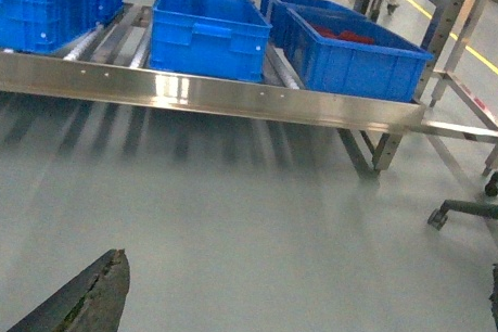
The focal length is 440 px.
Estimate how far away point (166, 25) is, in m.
1.193
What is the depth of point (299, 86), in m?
1.375
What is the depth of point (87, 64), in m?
1.147
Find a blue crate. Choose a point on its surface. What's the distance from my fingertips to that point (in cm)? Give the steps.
Where the fingertips would meet: pixel (300, 243), depth ~ 10.1 cm
Blue crate: pixel (205, 34), depth ~ 121.2 cm
Ahead = object depth - fingertip depth = 121.2 - 10.1 = 111.1 cm
Right of the fingertips ~ -16.5 cm
Down from the fingertips ~ -33.4 cm
Straight-line distance = sqrt(ahead**2 + right**2 + down**2) = sqrt(111.1**2 + (-16.5)**2 + (-33.4)**2) = 117.2 cm
